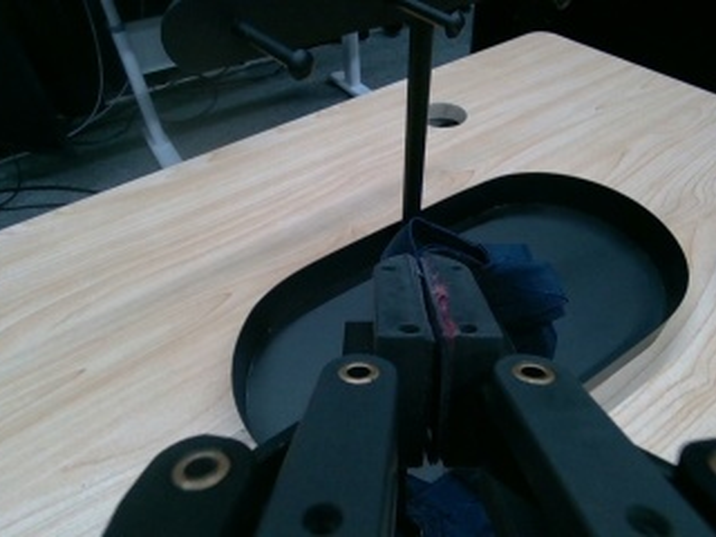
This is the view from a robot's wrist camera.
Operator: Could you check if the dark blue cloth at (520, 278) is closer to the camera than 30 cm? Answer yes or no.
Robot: yes
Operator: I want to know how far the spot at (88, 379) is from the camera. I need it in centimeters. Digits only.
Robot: 29.3
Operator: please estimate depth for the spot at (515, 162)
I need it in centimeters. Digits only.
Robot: 42.5
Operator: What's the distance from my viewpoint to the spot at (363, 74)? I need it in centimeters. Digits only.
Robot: 196.3
